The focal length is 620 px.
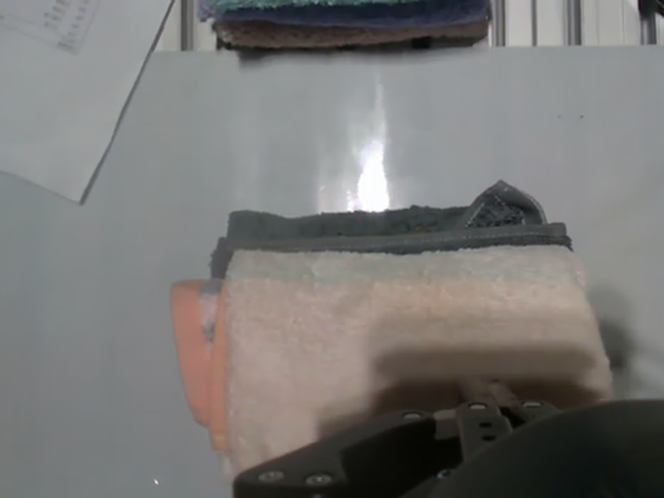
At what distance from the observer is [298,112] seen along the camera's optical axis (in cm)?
37.3

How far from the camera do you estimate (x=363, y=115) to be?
0.37 metres

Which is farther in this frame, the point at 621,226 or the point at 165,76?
the point at 165,76

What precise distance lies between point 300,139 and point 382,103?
0.174 ft

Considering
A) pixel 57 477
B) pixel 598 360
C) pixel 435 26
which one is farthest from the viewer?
pixel 57 477

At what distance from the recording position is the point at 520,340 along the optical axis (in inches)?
10.47

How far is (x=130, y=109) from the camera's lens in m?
0.38

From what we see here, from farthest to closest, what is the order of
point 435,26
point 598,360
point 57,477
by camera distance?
1. point 57,477
2. point 435,26
3. point 598,360

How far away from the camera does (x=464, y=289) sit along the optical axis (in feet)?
0.90

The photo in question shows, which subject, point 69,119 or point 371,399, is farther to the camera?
point 69,119

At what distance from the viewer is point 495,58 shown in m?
0.37

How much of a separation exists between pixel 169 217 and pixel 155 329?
6.5 centimetres

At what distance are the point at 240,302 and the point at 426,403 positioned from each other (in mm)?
94

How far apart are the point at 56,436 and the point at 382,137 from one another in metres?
0.26

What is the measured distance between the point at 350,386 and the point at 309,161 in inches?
5.91

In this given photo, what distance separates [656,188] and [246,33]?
25.2 centimetres

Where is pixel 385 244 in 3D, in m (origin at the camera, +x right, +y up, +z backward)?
(0.027, 0.002, -0.313)

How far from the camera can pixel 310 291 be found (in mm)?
283

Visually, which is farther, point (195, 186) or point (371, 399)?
point (195, 186)

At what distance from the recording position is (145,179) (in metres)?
0.38

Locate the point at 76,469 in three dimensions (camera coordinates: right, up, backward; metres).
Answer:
(-0.145, -0.126, -0.369)

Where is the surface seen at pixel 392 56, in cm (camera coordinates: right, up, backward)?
(3.6, 11.5, -37.2)

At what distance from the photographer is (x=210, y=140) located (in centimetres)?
37.5
